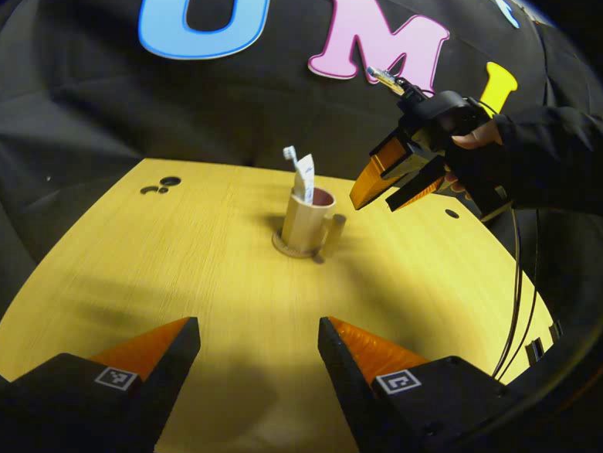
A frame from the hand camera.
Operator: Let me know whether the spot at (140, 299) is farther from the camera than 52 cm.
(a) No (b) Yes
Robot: a
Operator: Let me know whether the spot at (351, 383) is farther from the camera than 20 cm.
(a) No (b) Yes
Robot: a
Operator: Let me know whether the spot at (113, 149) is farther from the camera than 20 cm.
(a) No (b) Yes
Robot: b
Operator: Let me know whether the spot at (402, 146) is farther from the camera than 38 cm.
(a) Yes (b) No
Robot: b
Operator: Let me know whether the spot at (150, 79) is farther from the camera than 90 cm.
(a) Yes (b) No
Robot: b
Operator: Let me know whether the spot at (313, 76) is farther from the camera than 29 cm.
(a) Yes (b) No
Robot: a
